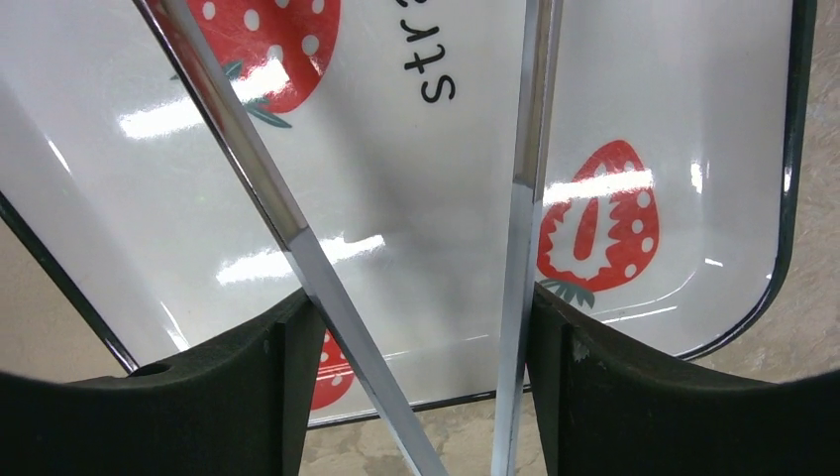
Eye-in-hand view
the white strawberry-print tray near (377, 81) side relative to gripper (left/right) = Left
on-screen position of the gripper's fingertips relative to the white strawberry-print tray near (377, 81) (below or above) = Below
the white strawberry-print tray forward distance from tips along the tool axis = 0.05 m
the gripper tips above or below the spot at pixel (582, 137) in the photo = Below
